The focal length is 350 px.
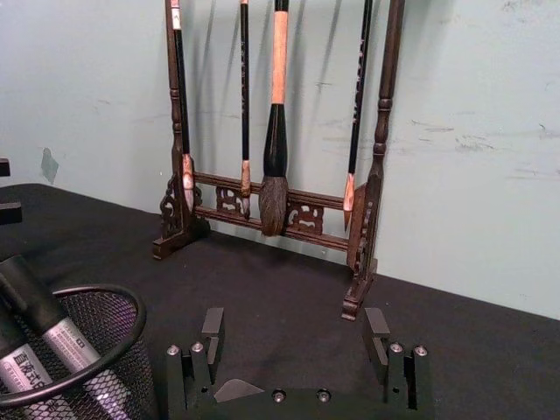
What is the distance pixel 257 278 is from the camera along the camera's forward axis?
1.329 ft

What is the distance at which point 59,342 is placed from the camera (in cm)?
18.9

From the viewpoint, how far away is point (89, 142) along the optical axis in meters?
0.629

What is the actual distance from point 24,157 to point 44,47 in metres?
0.272

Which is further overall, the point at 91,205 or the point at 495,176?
the point at 91,205

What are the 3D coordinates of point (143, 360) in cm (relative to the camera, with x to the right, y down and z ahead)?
(-7.6, 8.4, 19.2)

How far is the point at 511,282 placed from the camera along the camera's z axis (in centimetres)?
35.0

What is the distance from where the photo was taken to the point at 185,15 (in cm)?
44.4

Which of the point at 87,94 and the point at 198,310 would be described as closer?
the point at 198,310

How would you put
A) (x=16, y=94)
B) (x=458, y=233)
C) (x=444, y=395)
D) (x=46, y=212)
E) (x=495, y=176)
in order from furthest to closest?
(x=16, y=94) → (x=46, y=212) → (x=458, y=233) → (x=495, y=176) → (x=444, y=395)

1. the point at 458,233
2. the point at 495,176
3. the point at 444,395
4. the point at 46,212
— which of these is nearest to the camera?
the point at 444,395

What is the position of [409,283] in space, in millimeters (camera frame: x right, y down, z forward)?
(154, 85, 400)

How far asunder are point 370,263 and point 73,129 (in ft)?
1.939

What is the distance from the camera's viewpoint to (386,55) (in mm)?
292

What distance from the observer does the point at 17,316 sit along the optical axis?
19.1cm

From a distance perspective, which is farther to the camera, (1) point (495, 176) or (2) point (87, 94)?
(2) point (87, 94)

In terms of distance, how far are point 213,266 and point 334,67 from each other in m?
0.271

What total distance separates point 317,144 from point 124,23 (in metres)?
0.350

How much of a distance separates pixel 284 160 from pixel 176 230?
0.197m

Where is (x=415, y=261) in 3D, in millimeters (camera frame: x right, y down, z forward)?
(157, 58, 393)

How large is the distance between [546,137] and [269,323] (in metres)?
0.301

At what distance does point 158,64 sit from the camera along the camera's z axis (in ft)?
1.627

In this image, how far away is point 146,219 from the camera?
57.1 centimetres
